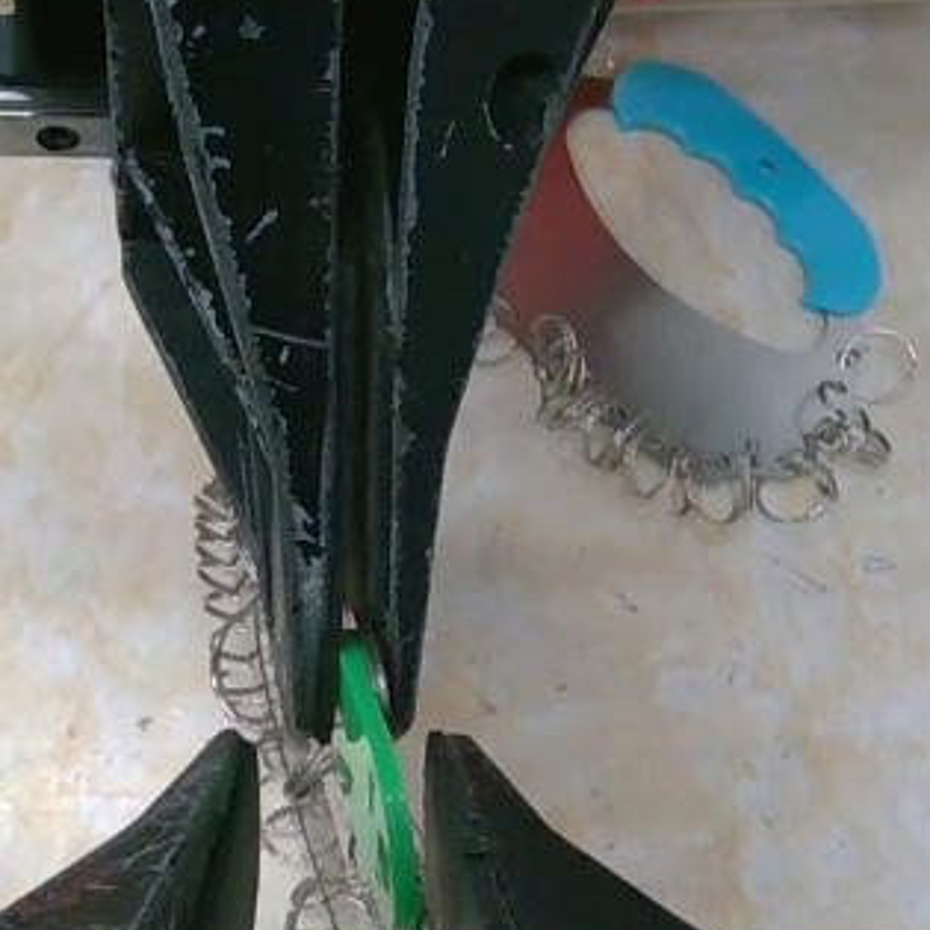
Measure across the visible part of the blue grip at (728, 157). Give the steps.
Real span ~ 11.6 cm
Endpoints: (633, 66), (876, 299)
Span in pixels = sqrt((876 - 633)**2 + (299 - 66)**2) = 337 px
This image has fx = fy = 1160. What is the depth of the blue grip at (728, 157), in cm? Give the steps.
Depth = focal length * real span / span in pixels = 1160 * 11.6 / 337 = 39.9 cm
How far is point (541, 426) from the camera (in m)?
0.368
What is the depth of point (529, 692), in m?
0.346
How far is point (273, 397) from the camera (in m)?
0.127
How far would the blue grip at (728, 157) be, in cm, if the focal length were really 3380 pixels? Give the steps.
Depth = focal length * real span / span in pixels = 3380 * 11.6 / 337 = 116.3 cm
